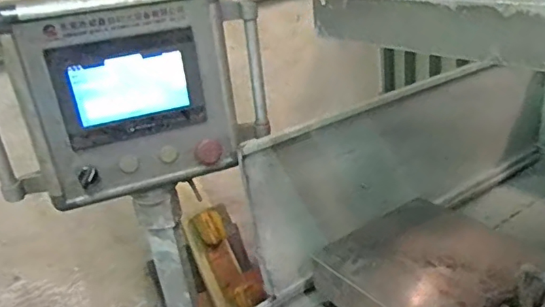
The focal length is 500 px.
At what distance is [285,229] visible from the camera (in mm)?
826

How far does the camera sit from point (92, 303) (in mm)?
1632

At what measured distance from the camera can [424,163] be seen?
971mm

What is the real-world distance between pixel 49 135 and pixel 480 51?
22.82 inches

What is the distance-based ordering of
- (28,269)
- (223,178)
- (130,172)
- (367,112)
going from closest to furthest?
(130,172), (367,112), (28,269), (223,178)

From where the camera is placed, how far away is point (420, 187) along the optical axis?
984mm

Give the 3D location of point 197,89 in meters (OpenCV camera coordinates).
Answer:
(-0.111, -0.095, 0.754)

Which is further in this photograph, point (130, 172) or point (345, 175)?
point (345, 175)

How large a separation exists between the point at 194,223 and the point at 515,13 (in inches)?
56.77

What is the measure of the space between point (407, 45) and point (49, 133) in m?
0.525

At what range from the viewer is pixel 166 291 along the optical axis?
90.1 cm

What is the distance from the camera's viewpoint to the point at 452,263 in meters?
0.686

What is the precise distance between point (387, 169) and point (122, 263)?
1.061 meters

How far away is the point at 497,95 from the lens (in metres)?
1.004

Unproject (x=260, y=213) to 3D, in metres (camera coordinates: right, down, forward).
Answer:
(-0.017, 0.094, 0.774)

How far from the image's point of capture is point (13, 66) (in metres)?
0.650

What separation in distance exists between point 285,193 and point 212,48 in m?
0.255

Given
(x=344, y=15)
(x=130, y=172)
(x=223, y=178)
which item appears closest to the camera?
(x=344, y=15)

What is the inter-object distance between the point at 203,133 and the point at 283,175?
0.462 ft

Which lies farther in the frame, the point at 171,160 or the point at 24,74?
the point at 171,160

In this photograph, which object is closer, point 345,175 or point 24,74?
point 24,74

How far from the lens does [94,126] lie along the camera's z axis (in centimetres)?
71.0

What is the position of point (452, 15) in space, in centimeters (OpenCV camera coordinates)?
(12.1, -9.2, 33.0)
